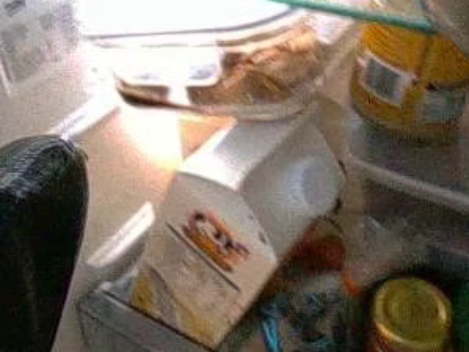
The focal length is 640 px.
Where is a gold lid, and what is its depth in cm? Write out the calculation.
Pixel: (413, 313)
Edges: (372, 317), (450, 317)
Size in the image = 450 - 372 = 78 px
Real size ≈ 3.6 cm
Distance from the camera = focal length × real size / size in the image = 640 × 3.6 / 78 = 29.5 cm
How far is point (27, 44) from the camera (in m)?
0.341
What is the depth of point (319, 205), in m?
0.303
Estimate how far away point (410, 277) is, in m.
0.313
